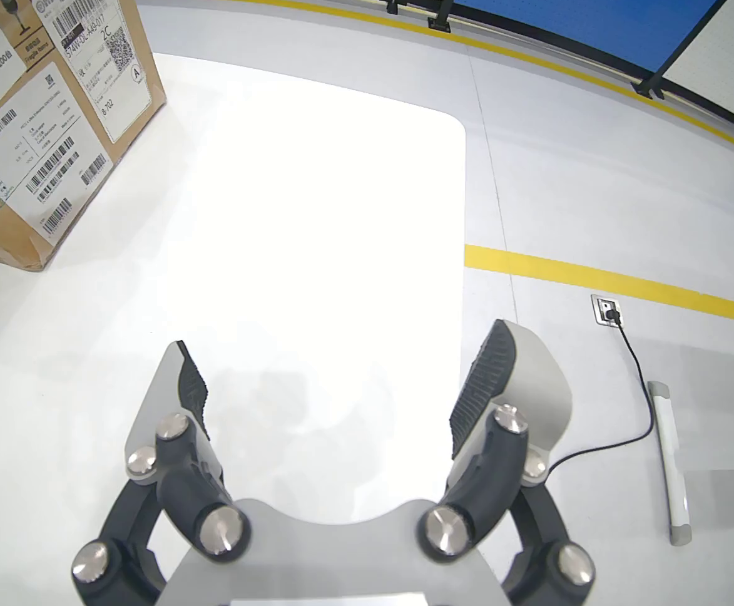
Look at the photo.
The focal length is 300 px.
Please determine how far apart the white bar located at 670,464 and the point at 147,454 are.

roughly 130.9 cm

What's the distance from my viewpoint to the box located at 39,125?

Around 18.8 cm.

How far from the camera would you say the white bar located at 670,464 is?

The white bar located at 670,464 sits about 85.8 cm away.

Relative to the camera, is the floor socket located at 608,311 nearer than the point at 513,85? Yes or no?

Yes.

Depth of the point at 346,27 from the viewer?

Maybe 160.2 cm.

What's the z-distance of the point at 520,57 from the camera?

I'd estimate 179.1 cm.

